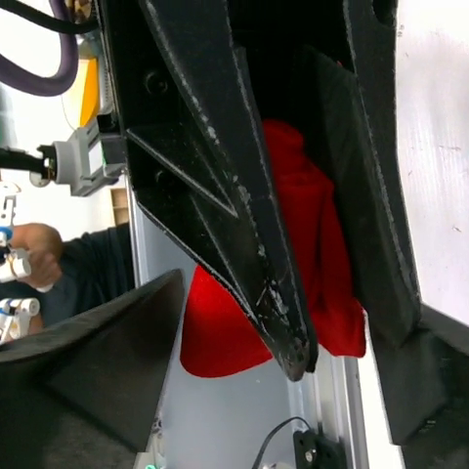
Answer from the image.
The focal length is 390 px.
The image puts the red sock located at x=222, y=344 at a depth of 12.3 cm.
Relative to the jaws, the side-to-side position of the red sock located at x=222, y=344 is 1.5 cm left.
